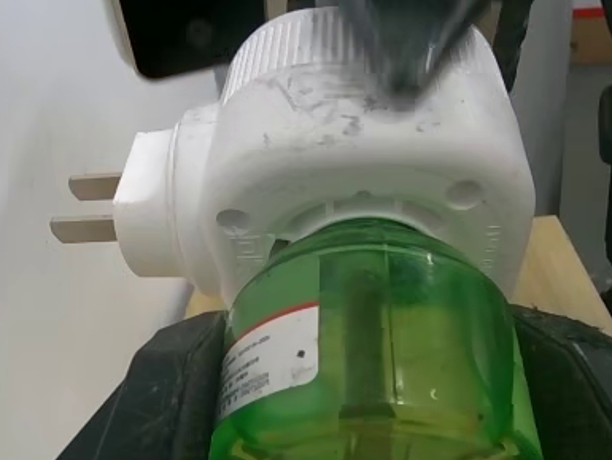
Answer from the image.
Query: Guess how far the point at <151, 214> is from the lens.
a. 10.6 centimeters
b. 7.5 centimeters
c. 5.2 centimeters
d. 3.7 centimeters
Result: a
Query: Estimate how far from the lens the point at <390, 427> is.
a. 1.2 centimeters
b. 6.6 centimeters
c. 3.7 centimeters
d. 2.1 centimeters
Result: b
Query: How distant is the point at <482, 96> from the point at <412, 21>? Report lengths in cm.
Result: 1.7 centimeters.
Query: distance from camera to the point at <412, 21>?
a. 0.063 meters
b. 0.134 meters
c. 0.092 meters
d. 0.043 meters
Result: c
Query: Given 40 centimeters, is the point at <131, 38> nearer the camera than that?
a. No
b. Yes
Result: b
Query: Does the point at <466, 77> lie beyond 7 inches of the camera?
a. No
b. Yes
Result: a
